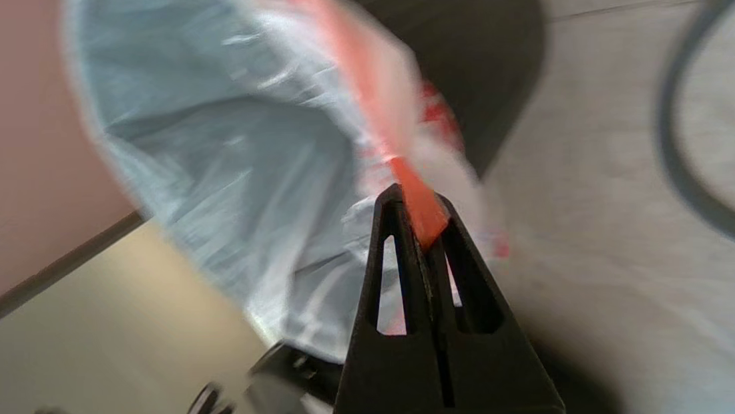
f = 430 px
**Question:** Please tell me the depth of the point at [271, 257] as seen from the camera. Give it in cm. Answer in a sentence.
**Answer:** The range from the camera to the point at [271, 257] is 33.7 cm.

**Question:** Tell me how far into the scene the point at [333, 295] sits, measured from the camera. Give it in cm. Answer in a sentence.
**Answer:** The z-distance from the camera to the point at [333, 295] is 30.4 cm.

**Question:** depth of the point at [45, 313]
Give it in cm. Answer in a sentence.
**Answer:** The distance from the camera to the point at [45, 313] is 74.0 cm.

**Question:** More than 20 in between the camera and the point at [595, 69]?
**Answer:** No.

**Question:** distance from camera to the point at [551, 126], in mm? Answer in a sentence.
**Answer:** The camera is separated from the point at [551, 126] by 394 mm.

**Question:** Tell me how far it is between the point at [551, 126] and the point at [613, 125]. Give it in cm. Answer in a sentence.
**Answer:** The actual distance between the point at [551, 126] and the point at [613, 125] is close to 5.2 cm.

